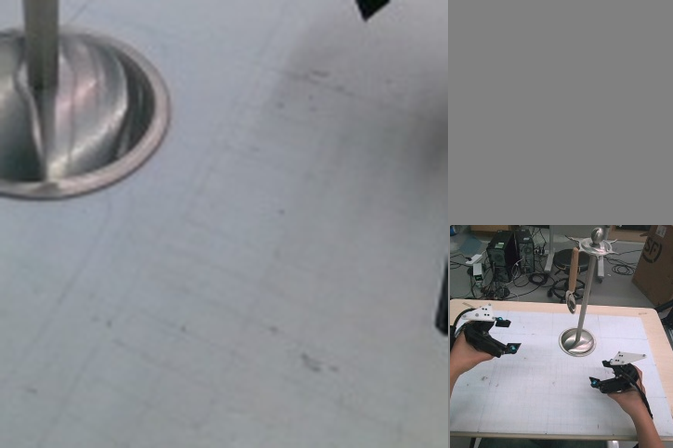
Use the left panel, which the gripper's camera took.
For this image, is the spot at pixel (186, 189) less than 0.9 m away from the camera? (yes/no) yes
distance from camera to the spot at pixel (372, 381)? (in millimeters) 310 mm.
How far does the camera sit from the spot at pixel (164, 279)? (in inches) I'd say 12.6 in.
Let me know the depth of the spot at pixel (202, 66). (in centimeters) Estimated at 42.3 cm.
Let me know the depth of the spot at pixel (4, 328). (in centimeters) Roughly 28.8 cm.
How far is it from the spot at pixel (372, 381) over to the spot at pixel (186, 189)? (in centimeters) About 12.5 cm.
